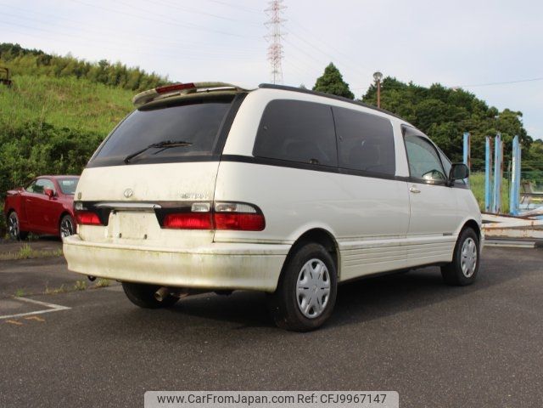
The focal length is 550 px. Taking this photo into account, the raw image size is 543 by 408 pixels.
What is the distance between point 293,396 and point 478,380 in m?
1.15

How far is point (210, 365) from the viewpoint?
354cm

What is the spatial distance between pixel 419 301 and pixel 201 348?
9.01 ft

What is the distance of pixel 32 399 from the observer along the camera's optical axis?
9.90 ft

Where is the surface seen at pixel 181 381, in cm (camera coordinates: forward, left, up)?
(326, 53, -104)

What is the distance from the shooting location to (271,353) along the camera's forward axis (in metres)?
3.82

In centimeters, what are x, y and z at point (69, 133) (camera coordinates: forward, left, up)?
(1652, 601, 211)

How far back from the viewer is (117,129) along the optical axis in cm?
488

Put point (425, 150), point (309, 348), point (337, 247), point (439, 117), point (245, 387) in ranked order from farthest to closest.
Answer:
1. point (439, 117)
2. point (425, 150)
3. point (337, 247)
4. point (309, 348)
5. point (245, 387)

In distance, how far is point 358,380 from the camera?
330 centimetres

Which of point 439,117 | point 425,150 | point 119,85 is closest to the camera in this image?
point 425,150

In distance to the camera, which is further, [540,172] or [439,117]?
[439,117]

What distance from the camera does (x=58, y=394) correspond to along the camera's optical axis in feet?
10.1

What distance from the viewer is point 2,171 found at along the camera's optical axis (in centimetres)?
1347

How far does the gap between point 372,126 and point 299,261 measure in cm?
188

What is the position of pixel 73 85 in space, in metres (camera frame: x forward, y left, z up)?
(29.31, 10.48, 6.26)

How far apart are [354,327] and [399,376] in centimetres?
118

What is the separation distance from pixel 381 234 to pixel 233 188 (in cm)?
194

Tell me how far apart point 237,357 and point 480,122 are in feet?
233

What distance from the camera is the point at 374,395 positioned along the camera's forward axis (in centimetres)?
310

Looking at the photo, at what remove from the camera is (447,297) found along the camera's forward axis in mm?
5941

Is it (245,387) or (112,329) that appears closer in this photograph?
(245,387)

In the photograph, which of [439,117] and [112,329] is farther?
[439,117]
